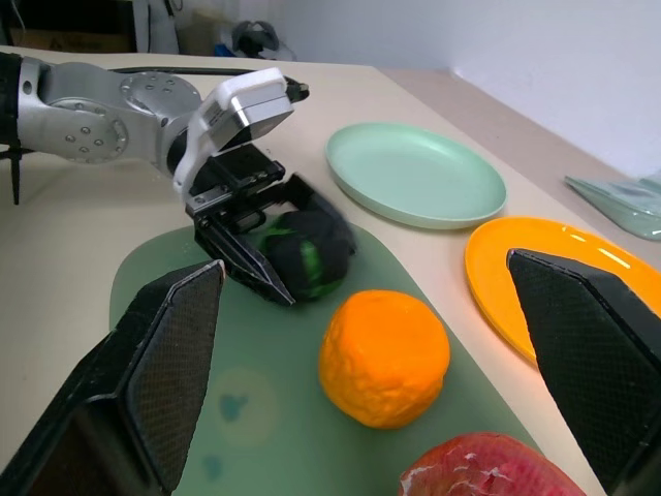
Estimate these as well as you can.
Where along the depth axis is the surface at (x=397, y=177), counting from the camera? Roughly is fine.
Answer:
18 inches.
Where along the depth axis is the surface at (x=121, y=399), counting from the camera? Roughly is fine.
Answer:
2 inches.
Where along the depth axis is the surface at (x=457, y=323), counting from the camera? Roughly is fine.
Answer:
12 inches.
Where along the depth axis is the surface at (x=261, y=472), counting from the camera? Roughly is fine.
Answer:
8 inches.
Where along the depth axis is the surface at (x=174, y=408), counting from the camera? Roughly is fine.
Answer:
3 inches.
